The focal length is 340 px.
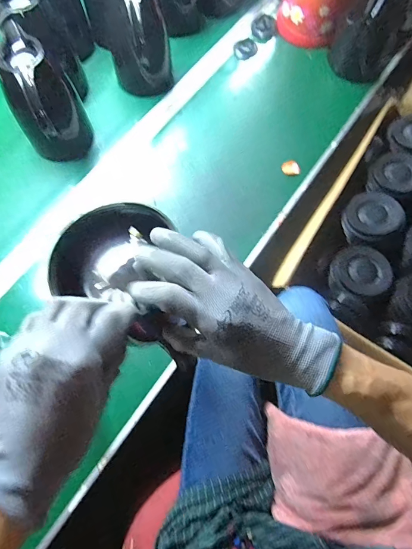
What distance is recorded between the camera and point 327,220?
2.498 feet

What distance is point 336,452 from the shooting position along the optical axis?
44.4cm

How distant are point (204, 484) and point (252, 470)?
75 mm

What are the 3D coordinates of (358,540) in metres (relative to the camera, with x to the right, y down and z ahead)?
(0.191, 0.334, 0.424)

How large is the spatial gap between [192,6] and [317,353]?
2.845ft

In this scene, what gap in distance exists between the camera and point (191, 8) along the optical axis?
0.79m

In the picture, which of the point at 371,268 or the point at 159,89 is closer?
the point at 371,268

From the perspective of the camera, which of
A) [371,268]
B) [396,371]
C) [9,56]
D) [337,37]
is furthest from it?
[337,37]

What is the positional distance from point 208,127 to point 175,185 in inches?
6.92

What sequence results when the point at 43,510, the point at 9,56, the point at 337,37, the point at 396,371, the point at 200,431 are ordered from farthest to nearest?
1. the point at 337,37
2. the point at 9,56
3. the point at 200,431
4. the point at 396,371
5. the point at 43,510

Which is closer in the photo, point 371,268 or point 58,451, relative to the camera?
point 58,451

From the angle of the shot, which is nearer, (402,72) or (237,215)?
(237,215)

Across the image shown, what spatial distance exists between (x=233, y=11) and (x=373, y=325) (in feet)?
2.73

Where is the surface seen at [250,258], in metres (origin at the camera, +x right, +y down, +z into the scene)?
(0.086, -0.031, 0.657)

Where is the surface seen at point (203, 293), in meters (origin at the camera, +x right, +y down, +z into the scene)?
(-0.002, 0.015, 0.279)

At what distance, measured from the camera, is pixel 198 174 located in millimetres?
724

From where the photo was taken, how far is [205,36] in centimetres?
86.6

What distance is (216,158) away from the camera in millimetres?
749

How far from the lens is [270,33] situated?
82.4 cm

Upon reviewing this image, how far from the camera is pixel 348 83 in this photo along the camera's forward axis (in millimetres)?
775

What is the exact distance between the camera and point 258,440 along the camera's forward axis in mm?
528

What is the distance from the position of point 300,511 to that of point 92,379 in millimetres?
401

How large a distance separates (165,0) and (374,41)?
465mm
